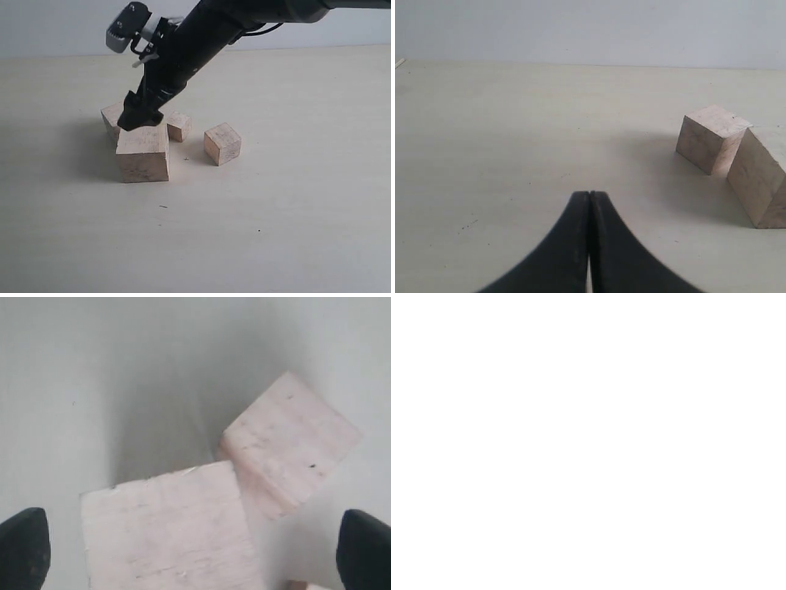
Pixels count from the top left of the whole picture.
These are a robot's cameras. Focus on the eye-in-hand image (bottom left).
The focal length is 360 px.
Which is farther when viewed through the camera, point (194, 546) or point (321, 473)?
point (321, 473)

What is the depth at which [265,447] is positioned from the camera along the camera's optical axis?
212 millimetres

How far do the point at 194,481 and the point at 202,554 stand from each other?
1.38 inches

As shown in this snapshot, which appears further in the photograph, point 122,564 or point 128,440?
point 128,440

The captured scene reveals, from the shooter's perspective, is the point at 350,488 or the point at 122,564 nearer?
the point at 122,564

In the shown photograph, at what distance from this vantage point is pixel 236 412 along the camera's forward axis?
28.4 cm

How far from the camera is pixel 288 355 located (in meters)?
0.299

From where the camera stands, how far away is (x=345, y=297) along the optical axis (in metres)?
0.315

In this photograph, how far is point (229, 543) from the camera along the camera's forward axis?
17.8 centimetres

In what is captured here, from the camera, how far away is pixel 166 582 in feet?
0.565

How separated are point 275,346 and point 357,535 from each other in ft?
0.724

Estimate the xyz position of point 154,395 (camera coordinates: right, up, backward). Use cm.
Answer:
(-3.3, 3.8, -28.9)

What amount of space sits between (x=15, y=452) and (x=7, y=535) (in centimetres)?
20.0

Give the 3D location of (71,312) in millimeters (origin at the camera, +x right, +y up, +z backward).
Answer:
(-106, 112, -309)

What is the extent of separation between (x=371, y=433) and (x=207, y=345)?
0.147m

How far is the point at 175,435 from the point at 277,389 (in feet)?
0.302

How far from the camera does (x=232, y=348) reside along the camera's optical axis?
300mm

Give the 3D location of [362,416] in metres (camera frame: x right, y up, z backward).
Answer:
(0.130, 0.021, -0.284)

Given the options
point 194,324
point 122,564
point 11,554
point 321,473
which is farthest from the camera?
point 194,324

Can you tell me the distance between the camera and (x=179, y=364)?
296 millimetres

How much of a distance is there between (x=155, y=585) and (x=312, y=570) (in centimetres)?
12.9

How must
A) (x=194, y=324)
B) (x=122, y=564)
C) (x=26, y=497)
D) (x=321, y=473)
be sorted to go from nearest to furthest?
(x=122, y=564) < (x=321, y=473) < (x=26, y=497) < (x=194, y=324)

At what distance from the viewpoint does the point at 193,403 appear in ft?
0.942
